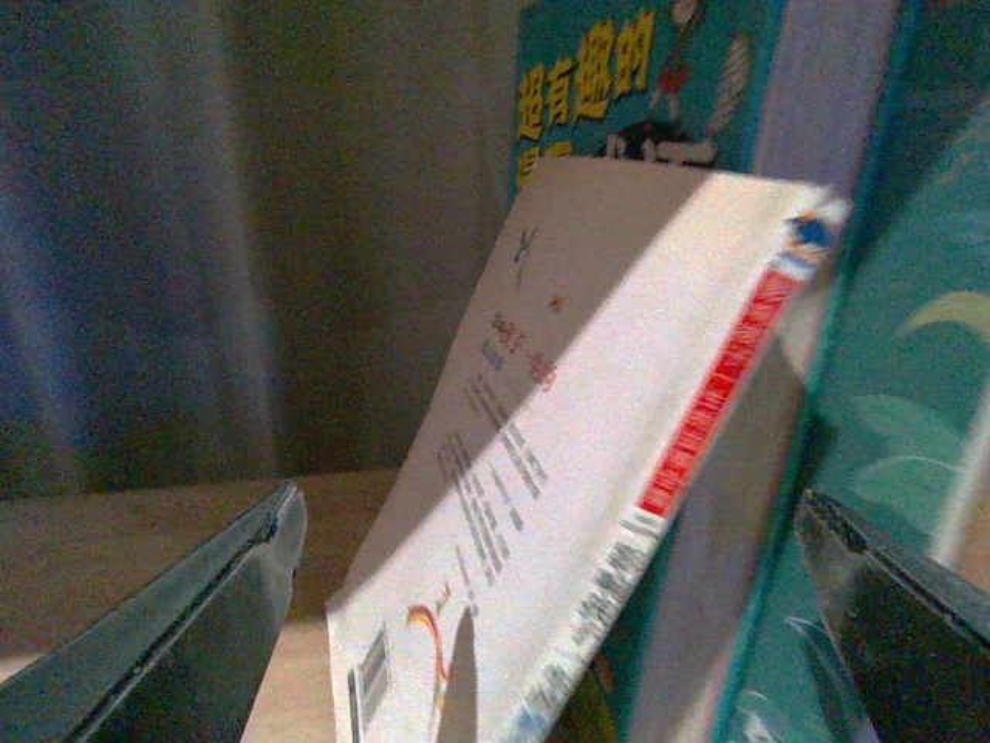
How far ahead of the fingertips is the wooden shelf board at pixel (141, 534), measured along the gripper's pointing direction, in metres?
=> 0.174 m
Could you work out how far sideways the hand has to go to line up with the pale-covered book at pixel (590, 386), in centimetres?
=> 1.2 cm to the right
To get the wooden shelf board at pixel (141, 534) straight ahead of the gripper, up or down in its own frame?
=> down
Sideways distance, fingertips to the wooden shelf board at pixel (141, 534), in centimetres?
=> 20.4 cm to the left
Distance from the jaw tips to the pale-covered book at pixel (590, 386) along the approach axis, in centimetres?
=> 3.6 cm
